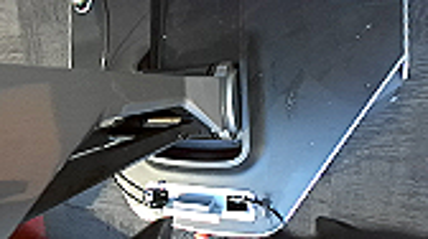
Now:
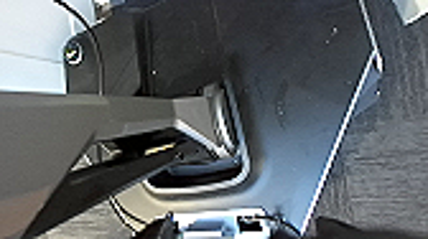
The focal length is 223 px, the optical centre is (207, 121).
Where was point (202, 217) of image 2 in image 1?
[193, 191]
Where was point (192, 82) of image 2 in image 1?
[204, 54]
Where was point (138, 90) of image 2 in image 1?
[147, 54]
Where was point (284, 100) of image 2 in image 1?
[296, 91]
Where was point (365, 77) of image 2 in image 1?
[386, 84]
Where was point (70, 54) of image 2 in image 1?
[77, 0]
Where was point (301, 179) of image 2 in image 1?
[297, 172]
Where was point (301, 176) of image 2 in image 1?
[297, 170]
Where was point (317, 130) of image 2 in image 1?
[323, 128]
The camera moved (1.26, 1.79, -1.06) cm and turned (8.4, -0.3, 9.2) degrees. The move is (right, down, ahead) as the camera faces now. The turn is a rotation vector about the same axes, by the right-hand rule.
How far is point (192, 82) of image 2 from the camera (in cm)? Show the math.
In image 1: (204, 54)
Lens distortion: small
Without the rotation = (204, 54) rotated by (-8.4, 0.3, -9.2) degrees = (197, 89)
Parallax in y = 89 - 82 = 7 px, too small to triangulate
Estimated depth: about 47.4 cm
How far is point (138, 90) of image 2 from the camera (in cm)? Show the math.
In image 1: (147, 54)
Lens distortion: small
Without the rotation = (147, 54) rotated by (-8.4, 0.3, -9.2) degrees = (143, 98)
Parallax in y = 98 - 90 = 8 px, too small to triangulate
Estimated depth: about 49.1 cm
